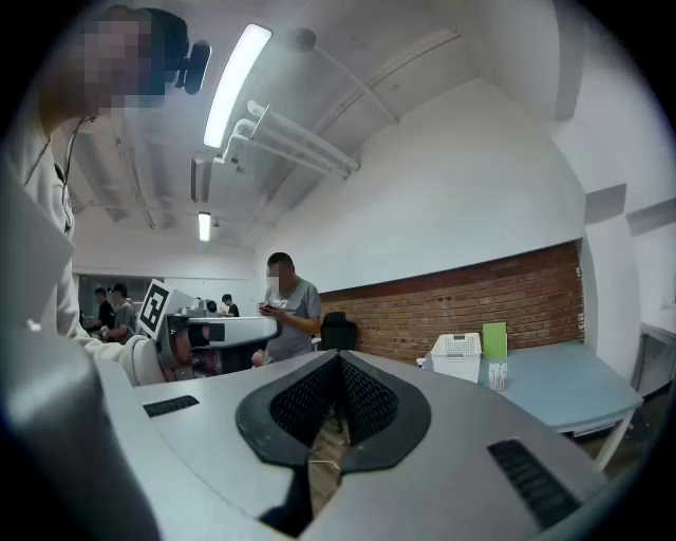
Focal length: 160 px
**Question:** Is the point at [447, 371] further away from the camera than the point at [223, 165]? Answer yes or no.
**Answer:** no

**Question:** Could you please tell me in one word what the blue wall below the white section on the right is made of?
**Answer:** Brick, though it's reddish-brown.

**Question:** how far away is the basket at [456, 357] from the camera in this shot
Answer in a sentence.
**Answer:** As far as I can tell, the basket at [456, 357] is 0.63 meters from the camera.

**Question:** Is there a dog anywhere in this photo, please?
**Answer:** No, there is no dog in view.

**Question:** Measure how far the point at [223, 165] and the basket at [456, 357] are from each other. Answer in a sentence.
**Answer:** The distance separating the point at [223, 165] and the basket at [456, 357] is roughly 2.53 meters.

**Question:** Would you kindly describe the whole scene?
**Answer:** This is a wide fisheye view of an indoor room with white upper walls, ceiling pipes and long bright lights, seen from behind a dark gripper. Several people are present, including a man in a grey T-shirt who is looking down at something in his hands. To the right, a table holds a white basket and an upright green item.

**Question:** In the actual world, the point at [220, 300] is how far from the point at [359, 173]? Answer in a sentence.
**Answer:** The distance of the point at [220, 300] from the point at [359, 173] is about 4.12 meters.

